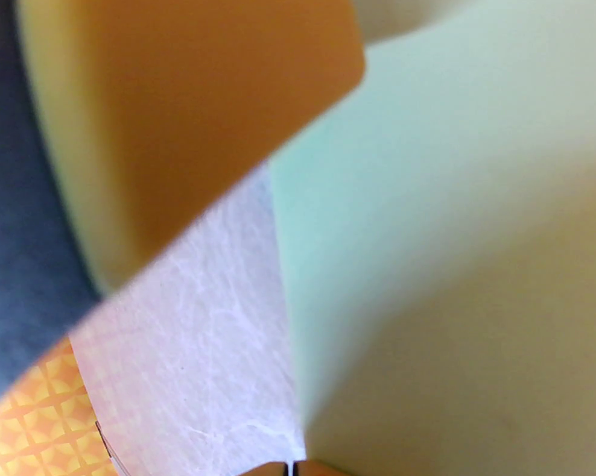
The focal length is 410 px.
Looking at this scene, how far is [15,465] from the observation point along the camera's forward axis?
472 millimetres

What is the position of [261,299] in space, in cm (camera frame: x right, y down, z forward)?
(-0.9, 1.6, 10.3)

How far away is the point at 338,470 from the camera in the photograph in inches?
3.12

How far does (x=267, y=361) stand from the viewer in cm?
10.7

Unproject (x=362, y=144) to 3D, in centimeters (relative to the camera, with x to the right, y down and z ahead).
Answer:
(1.0, -1.5, 6.3)

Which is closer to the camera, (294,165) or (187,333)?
(294,165)

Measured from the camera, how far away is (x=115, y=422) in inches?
14.06

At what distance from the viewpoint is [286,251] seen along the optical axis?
0.080 metres

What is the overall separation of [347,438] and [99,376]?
352 millimetres

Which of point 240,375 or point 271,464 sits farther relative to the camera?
point 240,375

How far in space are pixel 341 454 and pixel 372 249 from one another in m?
0.047

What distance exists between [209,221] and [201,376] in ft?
0.212

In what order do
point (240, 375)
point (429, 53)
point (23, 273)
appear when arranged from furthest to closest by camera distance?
point (240, 375)
point (429, 53)
point (23, 273)

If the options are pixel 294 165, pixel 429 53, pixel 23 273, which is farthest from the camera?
pixel 294 165

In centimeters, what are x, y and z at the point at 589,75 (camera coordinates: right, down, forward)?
(3.6, -2.1, 3.6)

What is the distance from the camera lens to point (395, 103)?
0.187 ft

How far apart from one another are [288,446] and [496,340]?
0.269 feet

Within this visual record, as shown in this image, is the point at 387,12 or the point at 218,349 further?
the point at 218,349

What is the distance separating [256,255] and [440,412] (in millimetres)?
59

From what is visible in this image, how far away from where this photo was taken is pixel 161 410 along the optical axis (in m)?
0.202

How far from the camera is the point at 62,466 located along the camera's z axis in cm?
52.3

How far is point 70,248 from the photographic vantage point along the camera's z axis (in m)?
0.030
